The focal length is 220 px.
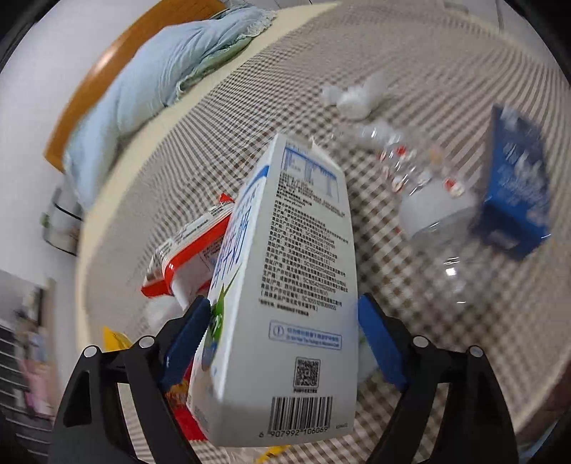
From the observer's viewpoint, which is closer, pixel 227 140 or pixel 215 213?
pixel 215 213

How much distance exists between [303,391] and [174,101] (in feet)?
3.16

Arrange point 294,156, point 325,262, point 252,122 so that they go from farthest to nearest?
1. point 252,122
2. point 294,156
3. point 325,262

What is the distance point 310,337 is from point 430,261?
0.13 meters

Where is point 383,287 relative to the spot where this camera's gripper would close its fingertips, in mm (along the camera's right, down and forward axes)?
(82, 4, 32)

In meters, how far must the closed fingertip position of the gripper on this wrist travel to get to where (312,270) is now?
0.04

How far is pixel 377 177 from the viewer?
194 mm

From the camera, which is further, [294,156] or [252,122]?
[252,122]

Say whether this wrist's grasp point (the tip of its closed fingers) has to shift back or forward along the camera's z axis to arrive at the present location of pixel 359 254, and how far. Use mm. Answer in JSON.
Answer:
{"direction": "forward", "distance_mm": 51}

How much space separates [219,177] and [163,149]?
1.096 ft

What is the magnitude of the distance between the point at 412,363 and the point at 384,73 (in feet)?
1.14

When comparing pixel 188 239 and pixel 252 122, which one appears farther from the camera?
pixel 252 122

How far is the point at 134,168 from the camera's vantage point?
0.61m

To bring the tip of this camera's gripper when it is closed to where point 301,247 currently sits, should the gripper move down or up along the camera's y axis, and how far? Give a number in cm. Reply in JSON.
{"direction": "up", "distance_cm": 3.1}

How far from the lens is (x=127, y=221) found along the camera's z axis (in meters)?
0.47

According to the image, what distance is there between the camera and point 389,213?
0.586 ft

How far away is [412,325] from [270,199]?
141 mm

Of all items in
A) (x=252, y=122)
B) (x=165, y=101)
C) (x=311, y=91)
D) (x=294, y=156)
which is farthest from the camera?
(x=165, y=101)

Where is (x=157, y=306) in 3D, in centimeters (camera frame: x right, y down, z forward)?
(-13.1, 7.0, 19.7)

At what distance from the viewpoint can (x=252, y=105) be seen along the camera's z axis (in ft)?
1.14

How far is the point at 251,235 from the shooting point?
9.7cm

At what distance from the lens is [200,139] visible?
1.293ft

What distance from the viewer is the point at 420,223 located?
120mm

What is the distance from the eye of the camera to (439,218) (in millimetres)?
109

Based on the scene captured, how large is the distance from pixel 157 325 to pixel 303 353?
185mm

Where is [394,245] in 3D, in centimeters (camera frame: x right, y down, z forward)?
(9.4, 0.5, 16.8)

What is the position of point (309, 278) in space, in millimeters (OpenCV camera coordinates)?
(12, 18, 101)
